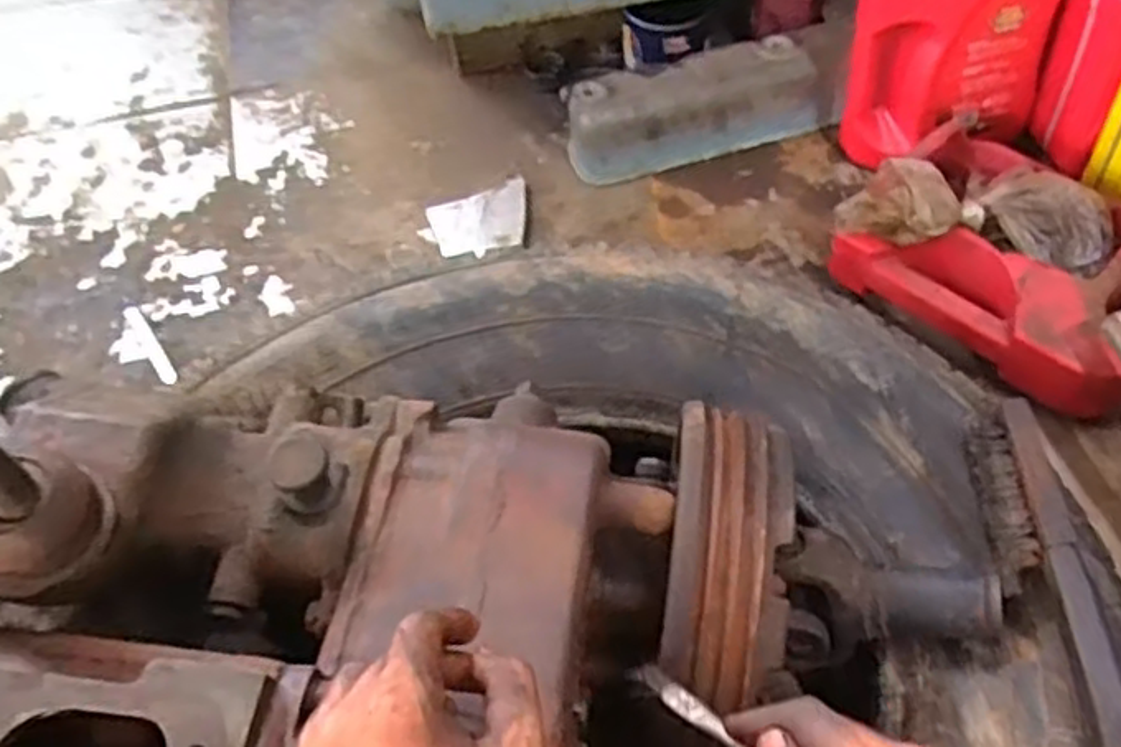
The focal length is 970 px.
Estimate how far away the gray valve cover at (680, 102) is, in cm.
106.4
